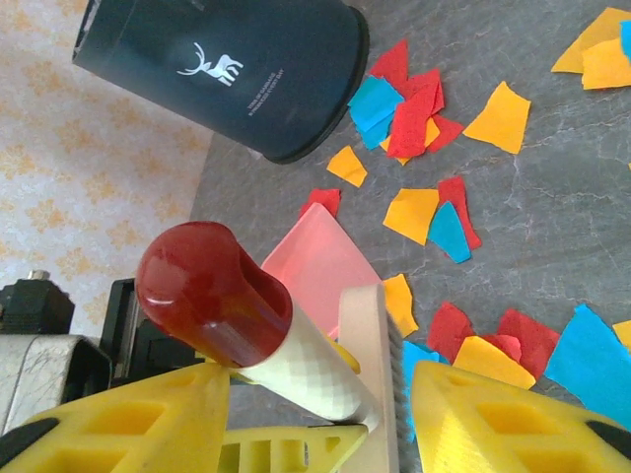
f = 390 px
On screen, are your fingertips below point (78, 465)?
no

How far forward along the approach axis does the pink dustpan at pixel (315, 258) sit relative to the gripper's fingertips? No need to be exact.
31 cm

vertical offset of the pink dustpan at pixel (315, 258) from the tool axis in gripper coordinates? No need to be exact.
down: 14 cm

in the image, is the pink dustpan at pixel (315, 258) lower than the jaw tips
no

